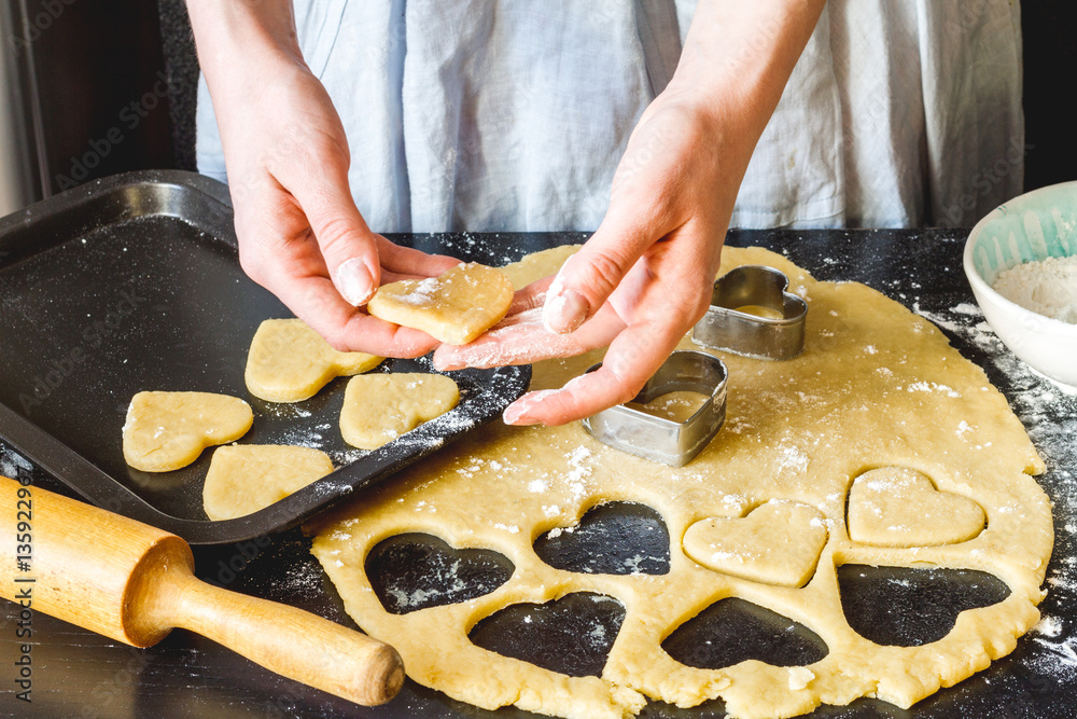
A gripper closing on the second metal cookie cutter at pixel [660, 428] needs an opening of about 2.2 in.
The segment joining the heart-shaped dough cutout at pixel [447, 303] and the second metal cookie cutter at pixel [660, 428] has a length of 3.9 in.
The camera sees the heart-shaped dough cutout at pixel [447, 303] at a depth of 22.6 in.
